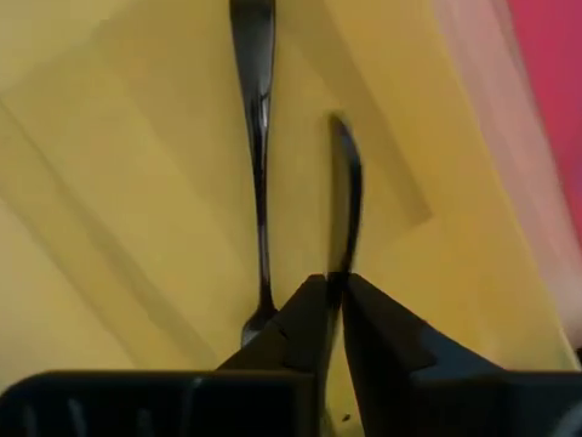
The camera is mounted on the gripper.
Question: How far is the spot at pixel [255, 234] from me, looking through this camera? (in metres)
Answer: 0.188

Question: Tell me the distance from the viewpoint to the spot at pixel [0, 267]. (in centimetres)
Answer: 18.7

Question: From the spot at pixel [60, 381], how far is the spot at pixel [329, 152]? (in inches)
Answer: 6.2

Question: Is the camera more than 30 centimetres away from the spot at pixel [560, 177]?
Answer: No.

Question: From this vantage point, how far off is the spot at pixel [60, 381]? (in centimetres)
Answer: 3.4

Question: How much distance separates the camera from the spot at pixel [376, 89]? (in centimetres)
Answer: 17.5

